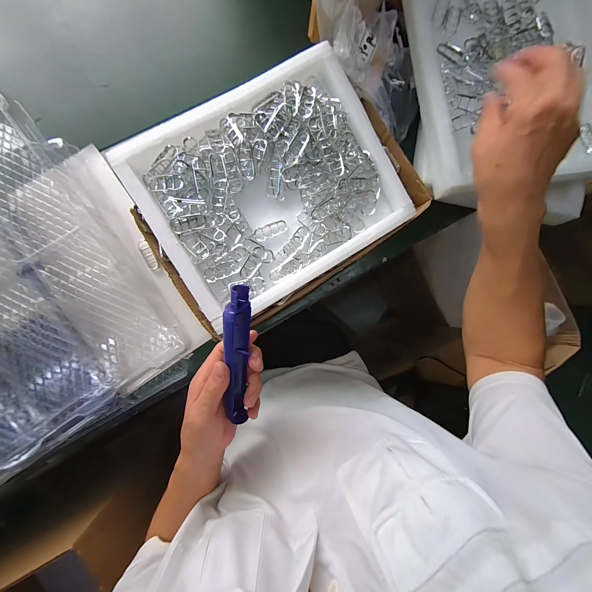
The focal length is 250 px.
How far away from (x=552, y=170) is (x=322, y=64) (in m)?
0.326

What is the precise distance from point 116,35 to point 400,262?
897 millimetres

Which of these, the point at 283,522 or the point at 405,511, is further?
the point at 283,522

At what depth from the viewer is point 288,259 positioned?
14.90 inches

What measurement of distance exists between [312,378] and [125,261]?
370 millimetres

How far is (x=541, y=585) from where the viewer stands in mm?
167

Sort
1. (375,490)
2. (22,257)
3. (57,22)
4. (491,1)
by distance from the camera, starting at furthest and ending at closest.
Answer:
(57,22) > (491,1) > (22,257) > (375,490)

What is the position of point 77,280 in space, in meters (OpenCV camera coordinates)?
(-0.300, -0.021, 0.344)

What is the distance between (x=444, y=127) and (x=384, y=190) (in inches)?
4.49

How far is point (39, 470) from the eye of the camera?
373 millimetres

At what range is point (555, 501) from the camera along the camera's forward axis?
195mm

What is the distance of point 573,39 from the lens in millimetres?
392

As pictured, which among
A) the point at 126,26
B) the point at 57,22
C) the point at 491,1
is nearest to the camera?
the point at 491,1

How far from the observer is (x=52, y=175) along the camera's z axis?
13.09 inches

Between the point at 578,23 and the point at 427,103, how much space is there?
269mm

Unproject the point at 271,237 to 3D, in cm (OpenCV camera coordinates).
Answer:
(-3.7, -8.8, 37.9)

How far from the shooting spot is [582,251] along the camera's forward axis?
48.80 inches

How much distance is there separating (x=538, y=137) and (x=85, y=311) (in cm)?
55.5

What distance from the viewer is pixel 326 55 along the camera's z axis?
14.29 inches

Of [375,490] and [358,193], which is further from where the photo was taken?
[358,193]

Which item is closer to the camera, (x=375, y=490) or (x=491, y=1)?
(x=375, y=490)

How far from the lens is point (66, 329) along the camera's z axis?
1.142ft

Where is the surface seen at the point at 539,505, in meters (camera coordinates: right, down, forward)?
(0.190, 0.163, 0.196)
